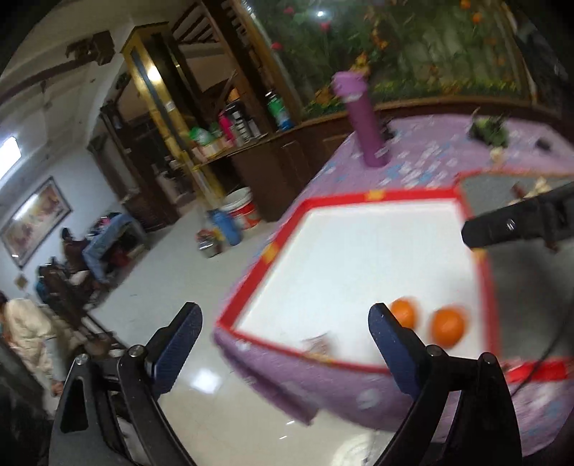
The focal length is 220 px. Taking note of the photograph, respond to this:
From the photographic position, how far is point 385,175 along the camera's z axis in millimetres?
402

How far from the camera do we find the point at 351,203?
35.1cm

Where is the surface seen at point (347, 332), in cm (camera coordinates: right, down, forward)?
(5.8, 8.3, 18.7)

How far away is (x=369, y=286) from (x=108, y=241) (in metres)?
3.562

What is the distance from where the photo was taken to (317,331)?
7.94 inches

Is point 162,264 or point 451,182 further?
point 162,264

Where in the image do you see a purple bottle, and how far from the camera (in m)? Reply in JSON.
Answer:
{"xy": [362, 119], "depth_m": 0.385}

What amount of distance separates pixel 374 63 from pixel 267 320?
5.073 ft

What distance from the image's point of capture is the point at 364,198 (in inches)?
13.20

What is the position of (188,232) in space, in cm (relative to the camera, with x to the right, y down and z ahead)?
(-128.9, -14.3, 278.5)

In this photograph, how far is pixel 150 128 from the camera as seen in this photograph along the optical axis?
3.867 metres

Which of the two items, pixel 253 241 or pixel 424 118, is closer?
pixel 424 118

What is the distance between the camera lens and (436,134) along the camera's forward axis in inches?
18.40

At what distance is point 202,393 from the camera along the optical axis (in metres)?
0.936

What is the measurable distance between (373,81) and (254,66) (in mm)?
926

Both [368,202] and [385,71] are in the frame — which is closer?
[368,202]

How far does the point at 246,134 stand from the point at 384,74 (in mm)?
1222

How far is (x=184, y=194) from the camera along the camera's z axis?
4.392 meters
